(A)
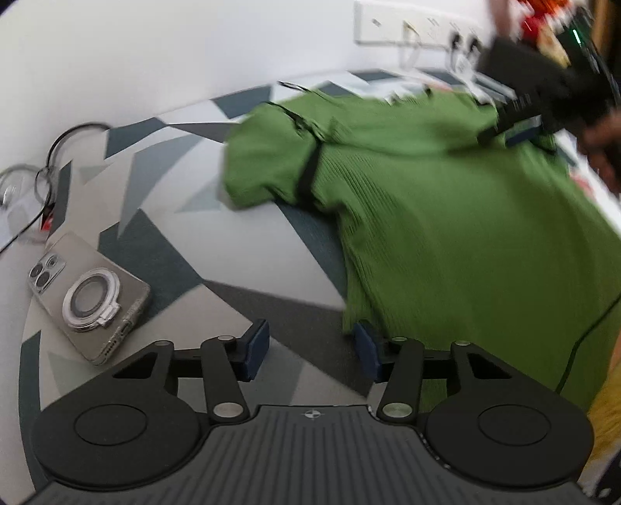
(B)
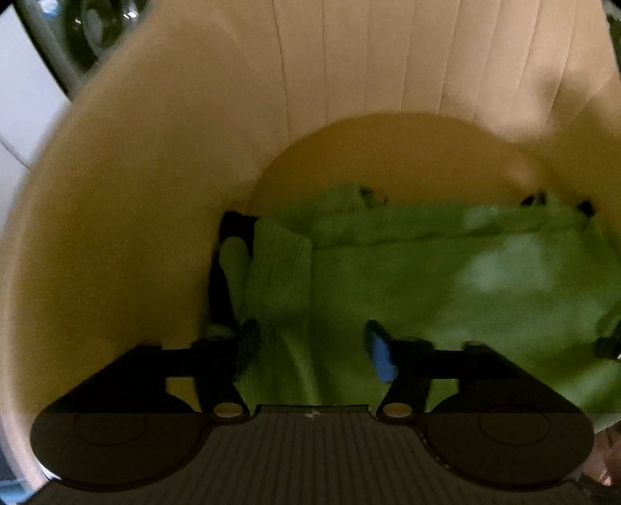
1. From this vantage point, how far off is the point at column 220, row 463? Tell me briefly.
Its depth is about 1.6in.
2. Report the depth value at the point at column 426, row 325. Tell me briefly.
I'd estimate 5.9in.
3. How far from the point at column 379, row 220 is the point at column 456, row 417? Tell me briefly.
My estimate is 5.2in.
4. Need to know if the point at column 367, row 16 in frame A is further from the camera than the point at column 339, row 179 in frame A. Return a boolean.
true
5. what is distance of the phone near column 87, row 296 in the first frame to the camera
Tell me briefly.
The depth is 6.9in.
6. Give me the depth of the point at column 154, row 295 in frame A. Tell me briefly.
7.5in from the camera.
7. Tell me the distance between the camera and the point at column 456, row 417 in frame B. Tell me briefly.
Roughly 2.0in.
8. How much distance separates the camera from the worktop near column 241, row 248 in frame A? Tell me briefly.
Close to 8.3in.
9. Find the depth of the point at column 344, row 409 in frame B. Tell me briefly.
I'd estimate 2.4in.
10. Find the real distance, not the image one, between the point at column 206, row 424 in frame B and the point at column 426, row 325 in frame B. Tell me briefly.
5.2in
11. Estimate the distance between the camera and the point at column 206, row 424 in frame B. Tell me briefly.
The depth is 2.1in.
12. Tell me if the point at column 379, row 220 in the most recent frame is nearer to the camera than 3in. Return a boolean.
false
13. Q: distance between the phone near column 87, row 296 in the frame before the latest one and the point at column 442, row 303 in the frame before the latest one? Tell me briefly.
About 10.2in, straight-line.
